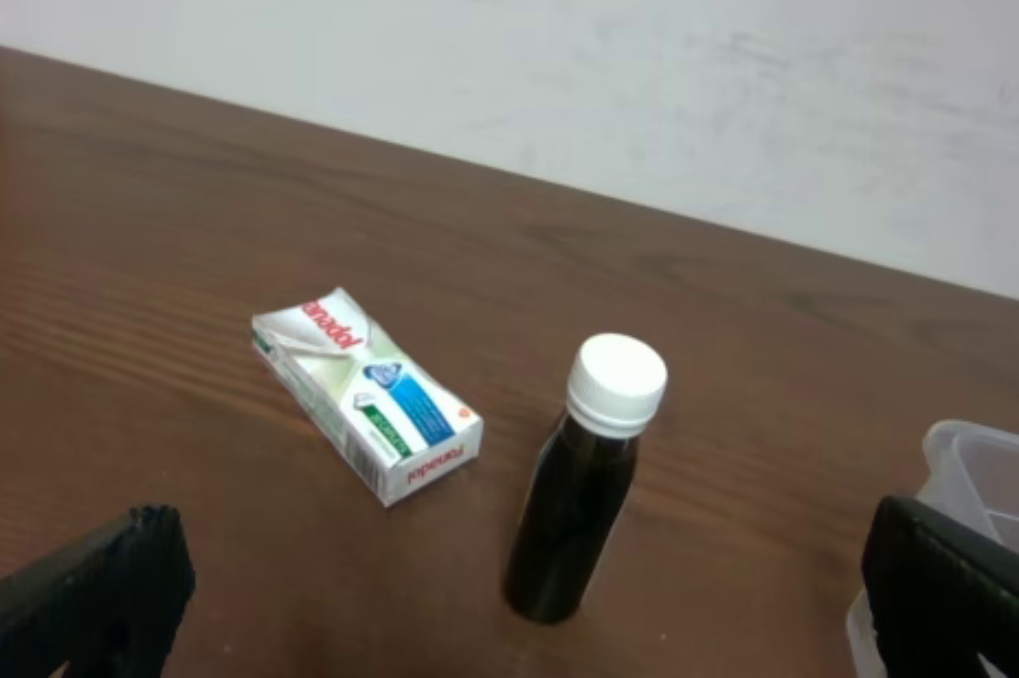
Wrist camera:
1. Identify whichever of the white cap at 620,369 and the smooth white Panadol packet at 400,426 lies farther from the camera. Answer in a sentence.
In this photo, of the white cap at 620,369 and the smooth white Panadol packet at 400,426, the more distant one is the smooth white Panadol packet.
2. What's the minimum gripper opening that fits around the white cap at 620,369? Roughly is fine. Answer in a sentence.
Width-wise, the white cap at 620,369 comes in at 1 inch.
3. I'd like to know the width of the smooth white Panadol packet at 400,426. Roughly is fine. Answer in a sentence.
Edge to edge, the smooth white Panadol packet at 400,426 spans 2 inches.
